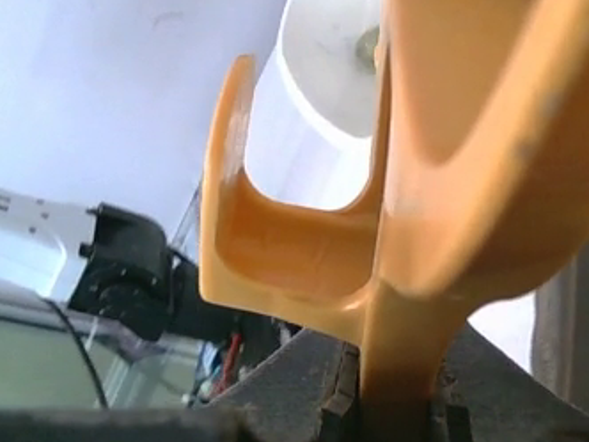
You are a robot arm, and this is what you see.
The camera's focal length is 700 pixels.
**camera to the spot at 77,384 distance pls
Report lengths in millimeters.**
982 millimetres.

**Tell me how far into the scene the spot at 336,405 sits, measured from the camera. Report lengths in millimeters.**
82 millimetres.

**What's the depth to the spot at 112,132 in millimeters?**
860 millimetres.

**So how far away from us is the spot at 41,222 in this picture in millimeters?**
543 millimetres.

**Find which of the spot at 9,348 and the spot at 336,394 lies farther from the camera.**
The spot at 9,348.

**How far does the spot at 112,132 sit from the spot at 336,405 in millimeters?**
818 millimetres.

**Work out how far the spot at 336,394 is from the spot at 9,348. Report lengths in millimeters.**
936 millimetres.

